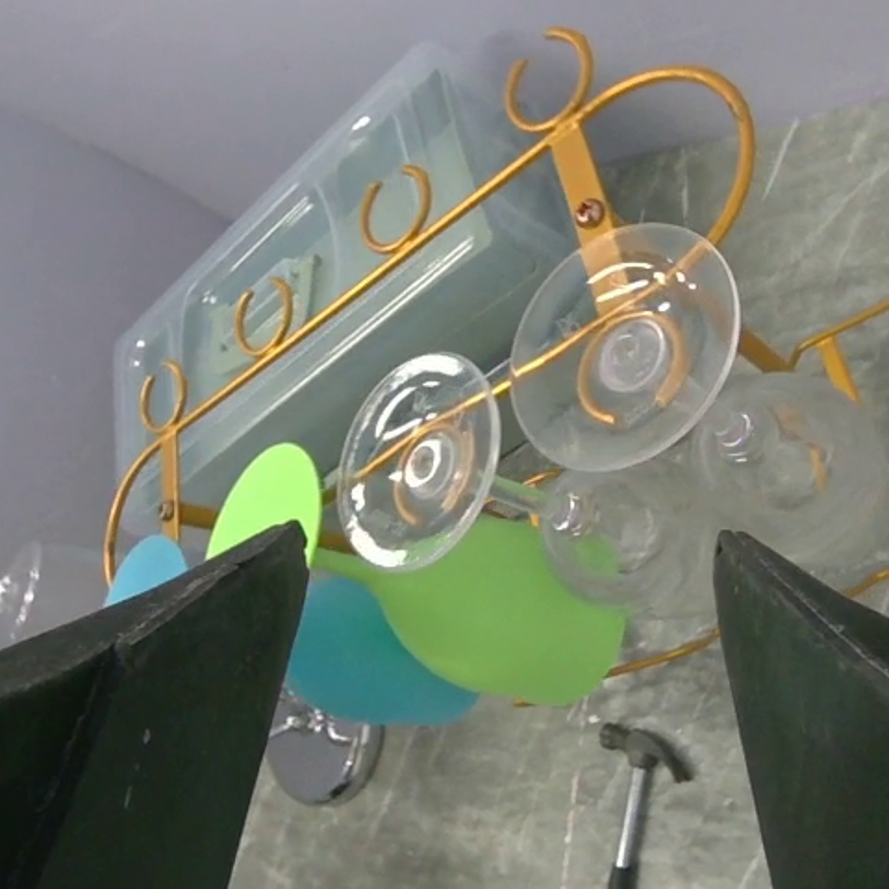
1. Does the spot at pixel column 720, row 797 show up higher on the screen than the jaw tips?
No.
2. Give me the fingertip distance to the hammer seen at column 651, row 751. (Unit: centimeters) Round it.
About 43cm from the hammer seen at column 651, row 751.
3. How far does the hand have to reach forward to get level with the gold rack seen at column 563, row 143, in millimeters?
Roughly 159mm ahead of the tips.
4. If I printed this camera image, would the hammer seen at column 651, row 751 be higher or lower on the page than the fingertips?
In the camera image, the hammer seen at column 651, row 751 appears lower than the fingertips.
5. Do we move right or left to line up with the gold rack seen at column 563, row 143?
The gold rack seen at column 563, row 143? right.
